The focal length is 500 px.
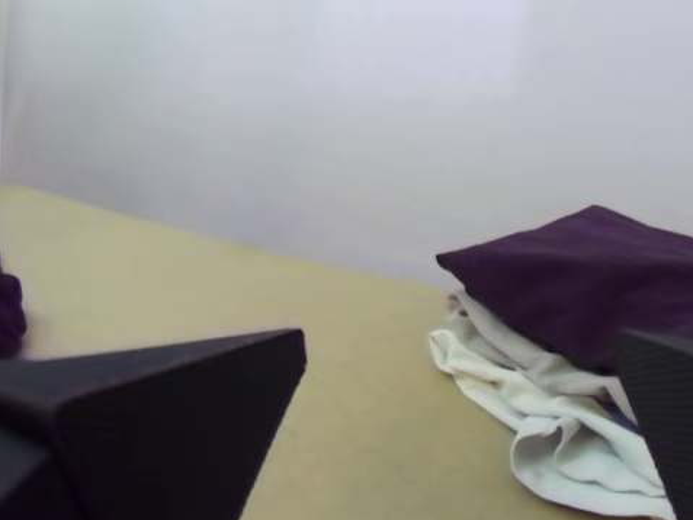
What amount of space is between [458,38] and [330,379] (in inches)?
18.57

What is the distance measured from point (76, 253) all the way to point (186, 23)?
17.24 inches

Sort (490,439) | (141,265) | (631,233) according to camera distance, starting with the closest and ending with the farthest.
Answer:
1. (490,439)
2. (631,233)
3. (141,265)

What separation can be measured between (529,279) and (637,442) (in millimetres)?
134

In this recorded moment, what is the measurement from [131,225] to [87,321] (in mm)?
305

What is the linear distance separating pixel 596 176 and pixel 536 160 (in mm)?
82

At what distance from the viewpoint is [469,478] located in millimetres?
271

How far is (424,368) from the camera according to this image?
1.300ft

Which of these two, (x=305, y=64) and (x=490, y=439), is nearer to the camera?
(x=490, y=439)

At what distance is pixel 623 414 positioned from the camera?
249 mm

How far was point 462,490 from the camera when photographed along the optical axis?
262 millimetres

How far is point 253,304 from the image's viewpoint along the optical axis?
487 millimetres

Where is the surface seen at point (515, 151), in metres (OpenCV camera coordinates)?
(0.217, -0.141, 0.614)

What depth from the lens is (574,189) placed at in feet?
1.957

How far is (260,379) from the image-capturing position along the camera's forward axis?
92 mm

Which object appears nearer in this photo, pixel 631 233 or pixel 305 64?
pixel 631 233

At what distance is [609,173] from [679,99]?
0.459 ft

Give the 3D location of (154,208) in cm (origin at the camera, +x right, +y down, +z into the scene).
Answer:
(-35.9, -8.6, 87.4)

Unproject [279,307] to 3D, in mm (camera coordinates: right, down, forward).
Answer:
(-67, 46, 490)

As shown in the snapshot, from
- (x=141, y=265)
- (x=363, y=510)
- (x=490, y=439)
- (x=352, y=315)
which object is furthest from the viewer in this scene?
(x=141, y=265)

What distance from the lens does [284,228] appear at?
77.5cm

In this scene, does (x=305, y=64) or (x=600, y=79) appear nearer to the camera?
(x=600, y=79)

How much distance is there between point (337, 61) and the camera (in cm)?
67.3
